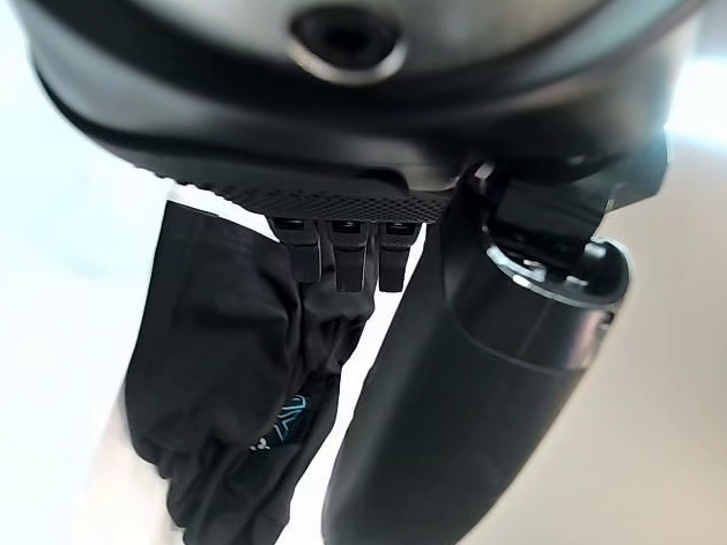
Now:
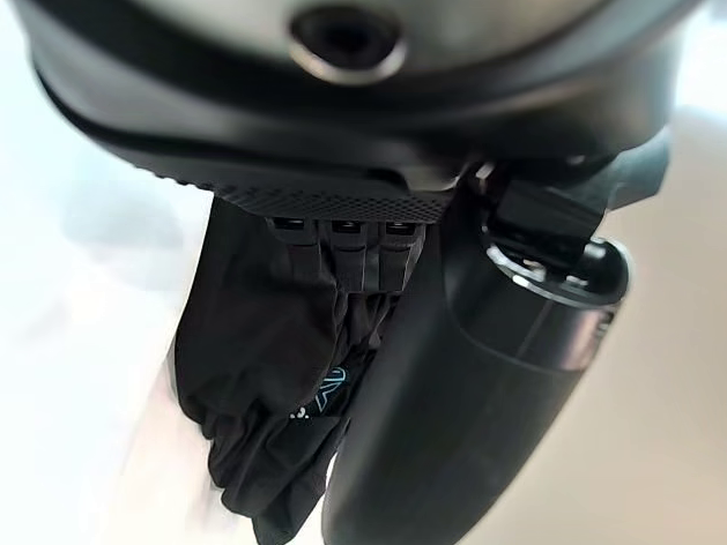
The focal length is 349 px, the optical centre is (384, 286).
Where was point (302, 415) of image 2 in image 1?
[262, 445]
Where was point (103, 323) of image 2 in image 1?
[52, 375]
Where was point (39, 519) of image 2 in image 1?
out of view
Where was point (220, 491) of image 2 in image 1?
[181, 531]
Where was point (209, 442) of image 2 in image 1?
[166, 482]
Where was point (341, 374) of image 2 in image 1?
[301, 401]
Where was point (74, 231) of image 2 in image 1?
[22, 292]
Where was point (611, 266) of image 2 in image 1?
on the gripper
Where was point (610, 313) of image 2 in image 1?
on the gripper
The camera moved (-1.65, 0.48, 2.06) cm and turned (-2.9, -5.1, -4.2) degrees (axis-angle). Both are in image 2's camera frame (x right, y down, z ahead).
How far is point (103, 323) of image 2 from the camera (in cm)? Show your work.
Same point in image 1: (52, 375)
Lens distortion: small
With the camera's turn undone = (52, 375) rotated by (2.9, 5.1, 4.2) degrees = (105, 329)
Parallax in y = 329 - 323 = 6 px, too small to triangulate
Estimated depth ≈ 13.4 cm
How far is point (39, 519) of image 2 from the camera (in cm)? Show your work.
Same point in image 1: out of view, so can't triangulate
Estimated depth ≈ 13.7 cm
